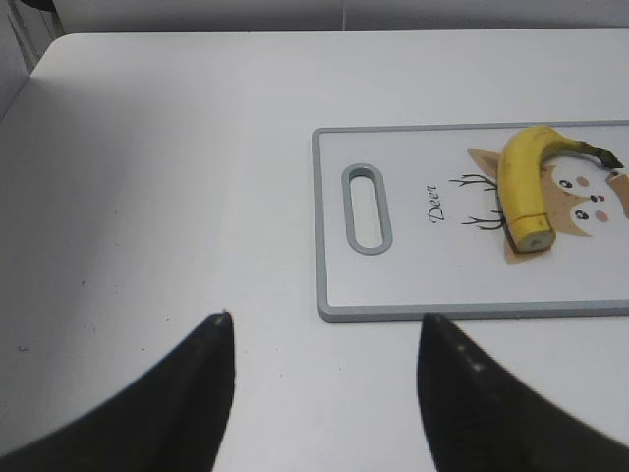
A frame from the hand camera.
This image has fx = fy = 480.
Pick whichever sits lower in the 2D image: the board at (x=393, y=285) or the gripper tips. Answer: In the 2D image, the gripper tips appear lower than the board at (x=393, y=285).
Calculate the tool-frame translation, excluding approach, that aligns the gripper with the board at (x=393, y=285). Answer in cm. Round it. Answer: The gripper should go 6 cm to the right and 12 cm down.
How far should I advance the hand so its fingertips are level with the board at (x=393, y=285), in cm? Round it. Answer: The board at (x=393, y=285): 26 cm.
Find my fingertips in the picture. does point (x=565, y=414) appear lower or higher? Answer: In the picture, point (x=565, y=414) appears lower than the fingertips.
